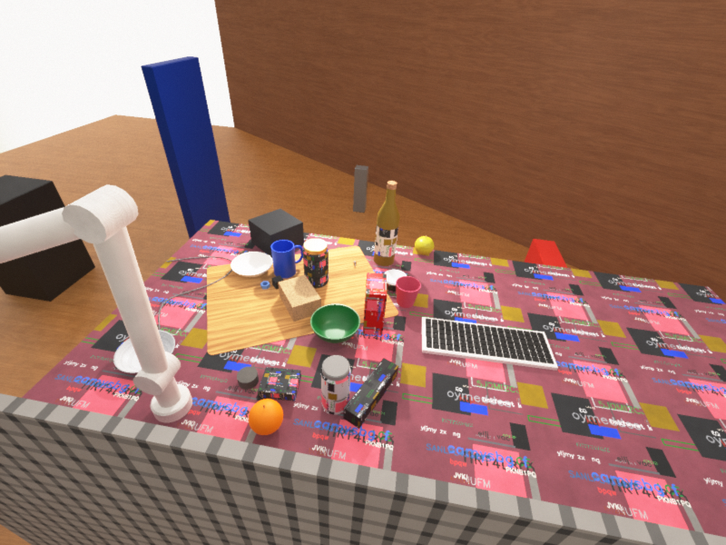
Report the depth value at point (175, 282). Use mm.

1153 mm.

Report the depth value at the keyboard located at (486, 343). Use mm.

993 mm.

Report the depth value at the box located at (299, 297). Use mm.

1037 mm.

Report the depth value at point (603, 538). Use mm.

363 mm.

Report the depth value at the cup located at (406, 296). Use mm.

1075 mm.

